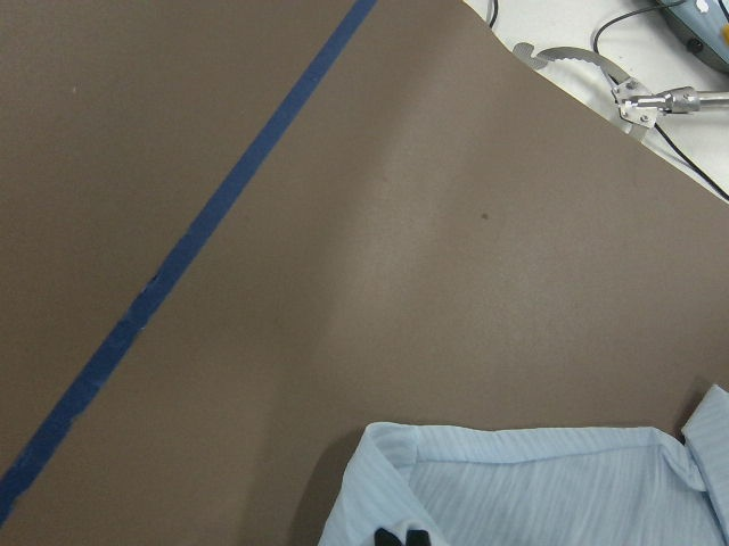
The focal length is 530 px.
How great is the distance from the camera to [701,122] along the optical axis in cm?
54.1

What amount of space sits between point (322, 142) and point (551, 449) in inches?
7.62

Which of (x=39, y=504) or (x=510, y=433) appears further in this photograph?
(x=510, y=433)

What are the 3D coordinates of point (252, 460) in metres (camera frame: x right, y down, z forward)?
(-0.047, 0.076, 0.219)

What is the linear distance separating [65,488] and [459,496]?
162mm

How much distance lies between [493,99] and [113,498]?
28.5cm

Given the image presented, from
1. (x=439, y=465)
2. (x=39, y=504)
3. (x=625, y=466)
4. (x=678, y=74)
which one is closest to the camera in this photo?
(x=39, y=504)

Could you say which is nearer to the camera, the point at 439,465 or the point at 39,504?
the point at 39,504

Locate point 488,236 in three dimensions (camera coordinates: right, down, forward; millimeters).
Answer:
(67, -22, 290)

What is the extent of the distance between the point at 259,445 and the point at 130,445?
5.0cm

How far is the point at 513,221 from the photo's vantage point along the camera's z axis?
29.8cm

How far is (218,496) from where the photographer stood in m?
0.211

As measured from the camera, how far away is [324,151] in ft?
0.898

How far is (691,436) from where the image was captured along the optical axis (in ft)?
0.943

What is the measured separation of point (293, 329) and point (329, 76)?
0.142 metres

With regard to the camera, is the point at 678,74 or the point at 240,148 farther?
the point at 678,74

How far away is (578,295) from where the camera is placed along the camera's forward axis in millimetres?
297

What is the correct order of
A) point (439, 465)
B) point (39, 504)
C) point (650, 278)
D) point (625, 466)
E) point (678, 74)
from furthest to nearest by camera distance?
1. point (678, 74)
2. point (650, 278)
3. point (625, 466)
4. point (439, 465)
5. point (39, 504)

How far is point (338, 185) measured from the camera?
0.888 ft

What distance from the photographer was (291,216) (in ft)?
0.845

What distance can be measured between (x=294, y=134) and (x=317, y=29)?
0.232ft

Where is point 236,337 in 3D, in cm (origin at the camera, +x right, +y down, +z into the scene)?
(-5.6, 2.7, 23.3)

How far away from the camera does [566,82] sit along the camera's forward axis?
0.492 m
